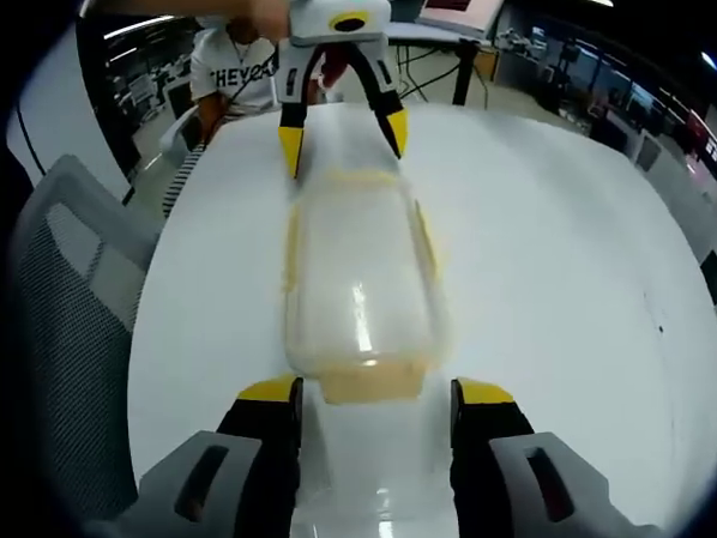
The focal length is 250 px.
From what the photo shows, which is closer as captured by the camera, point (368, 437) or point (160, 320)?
point (368, 437)

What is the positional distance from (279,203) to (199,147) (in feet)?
2.279

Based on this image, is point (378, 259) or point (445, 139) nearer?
point (378, 259)

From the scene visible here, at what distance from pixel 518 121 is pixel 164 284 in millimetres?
641

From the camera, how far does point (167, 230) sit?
0.227 m

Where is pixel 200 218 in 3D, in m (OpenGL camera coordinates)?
(-0.170, 0.054, -0.232)

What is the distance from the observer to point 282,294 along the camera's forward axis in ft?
0.599

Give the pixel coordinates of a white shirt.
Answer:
[235, 70]

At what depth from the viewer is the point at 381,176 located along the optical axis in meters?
0.255

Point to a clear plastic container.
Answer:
(357, 272)

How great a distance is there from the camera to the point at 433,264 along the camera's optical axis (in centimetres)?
19.4

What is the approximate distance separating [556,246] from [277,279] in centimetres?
27.0

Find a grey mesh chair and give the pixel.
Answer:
(73, 314)

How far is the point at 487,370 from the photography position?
0.147 meters

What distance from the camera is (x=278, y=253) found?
0.203 meters

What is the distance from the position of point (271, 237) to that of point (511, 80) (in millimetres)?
5074

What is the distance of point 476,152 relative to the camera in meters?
0.293

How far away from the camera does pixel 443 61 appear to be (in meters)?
3.180

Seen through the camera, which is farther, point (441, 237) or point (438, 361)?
point (441, 237)

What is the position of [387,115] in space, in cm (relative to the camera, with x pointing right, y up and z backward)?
(2.6, 14.2, -20.3)
